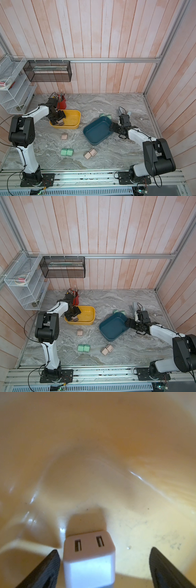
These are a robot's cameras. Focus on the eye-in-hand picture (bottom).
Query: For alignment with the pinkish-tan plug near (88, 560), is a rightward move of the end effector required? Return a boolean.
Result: false
